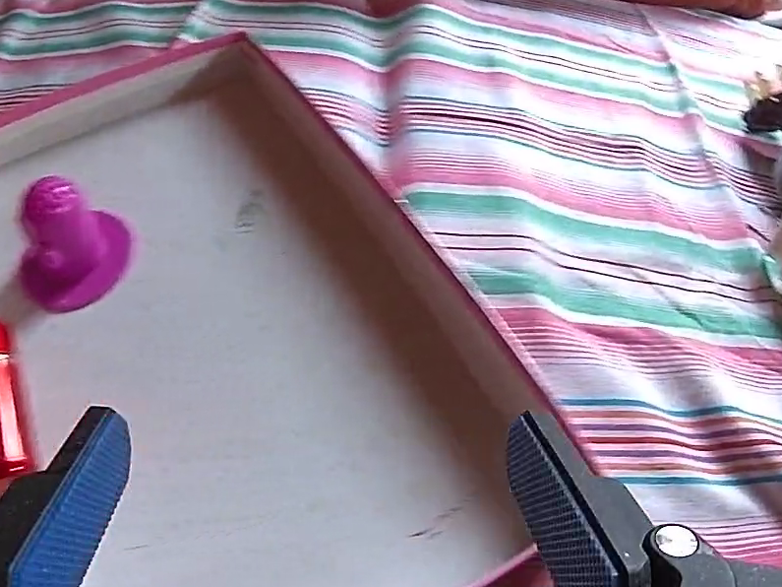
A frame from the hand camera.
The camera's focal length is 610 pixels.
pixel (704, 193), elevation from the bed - 0 millimetres
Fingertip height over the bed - 78 millimetres
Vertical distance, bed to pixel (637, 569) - 123 millimetres
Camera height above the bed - 199 millimetres
